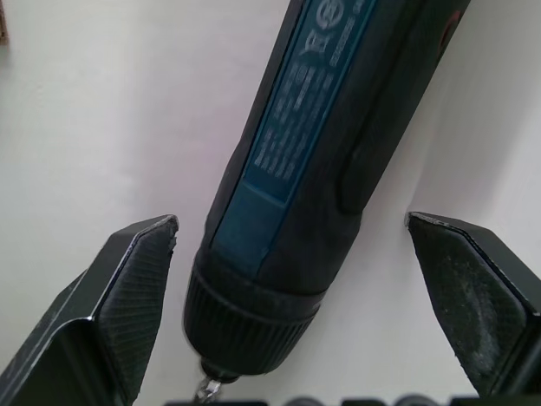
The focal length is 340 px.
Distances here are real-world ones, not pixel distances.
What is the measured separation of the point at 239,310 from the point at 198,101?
6.5 centimetres

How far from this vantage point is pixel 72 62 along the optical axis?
0.114 m

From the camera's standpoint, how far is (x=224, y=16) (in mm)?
97

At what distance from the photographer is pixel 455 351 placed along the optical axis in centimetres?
7.8

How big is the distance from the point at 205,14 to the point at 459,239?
9.1 cm

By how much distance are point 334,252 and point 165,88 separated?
7.4 cm

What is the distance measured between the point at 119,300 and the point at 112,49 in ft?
0.277

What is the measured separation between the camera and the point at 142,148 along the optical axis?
118mm

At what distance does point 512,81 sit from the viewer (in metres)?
0.089

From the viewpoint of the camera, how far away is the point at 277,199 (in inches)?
3.15

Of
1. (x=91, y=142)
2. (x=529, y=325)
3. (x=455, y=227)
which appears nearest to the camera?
(x=529, y=325)

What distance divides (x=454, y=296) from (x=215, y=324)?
0.061 metres

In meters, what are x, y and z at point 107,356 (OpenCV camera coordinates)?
(-0.029, 0.028, 0.060)

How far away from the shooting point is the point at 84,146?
123 millimetres

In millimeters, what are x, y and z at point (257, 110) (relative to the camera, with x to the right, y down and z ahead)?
(-3, -22, 81)

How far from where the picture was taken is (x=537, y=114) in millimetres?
91

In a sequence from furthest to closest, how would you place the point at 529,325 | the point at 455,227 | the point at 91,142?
the point at 91,142, the point at 455,227, the point at 529,325

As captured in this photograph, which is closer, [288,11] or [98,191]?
[288,11]

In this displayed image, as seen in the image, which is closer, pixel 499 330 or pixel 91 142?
pixel 499 330

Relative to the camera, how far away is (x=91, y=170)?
0.411 ft

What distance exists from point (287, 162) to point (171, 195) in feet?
0.192

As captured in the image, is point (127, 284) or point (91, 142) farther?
point (91, 142)

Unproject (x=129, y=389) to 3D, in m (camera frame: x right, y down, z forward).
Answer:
(-0.029, 0.038, 0.068)
